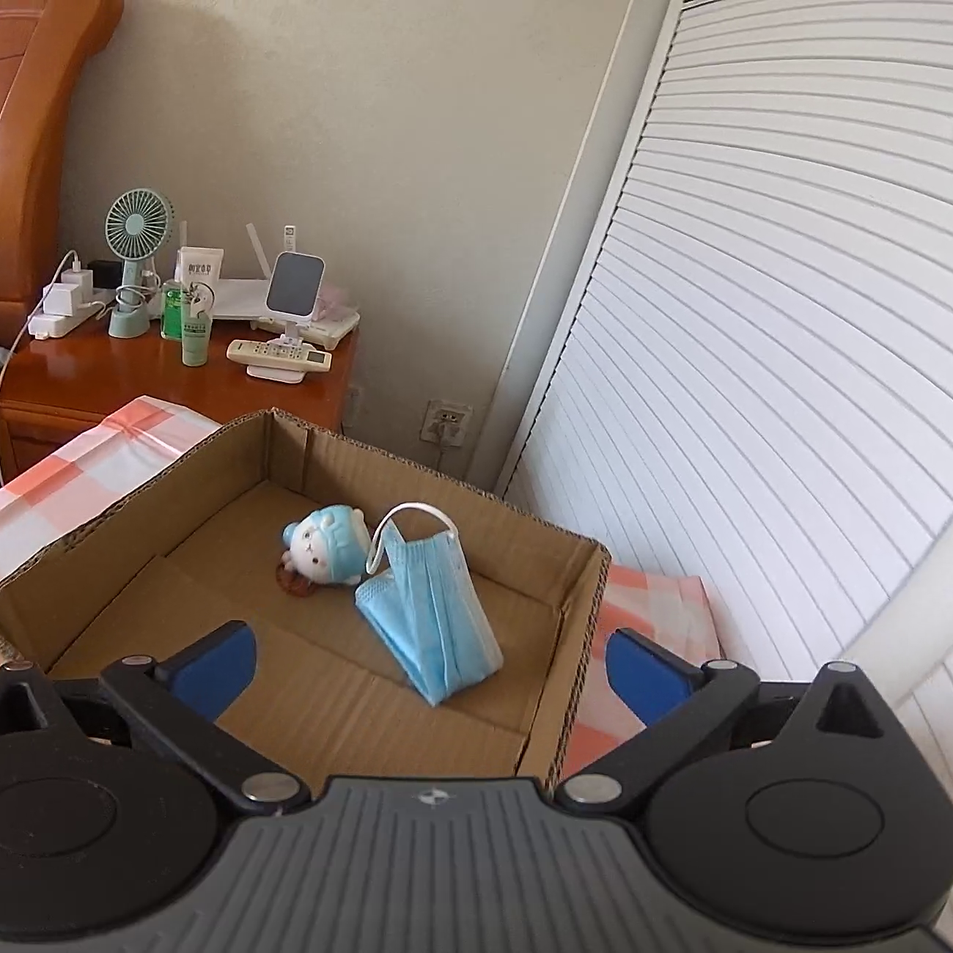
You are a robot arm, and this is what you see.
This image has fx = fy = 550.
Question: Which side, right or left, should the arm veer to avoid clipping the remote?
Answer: Right

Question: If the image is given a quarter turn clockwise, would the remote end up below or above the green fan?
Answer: Below

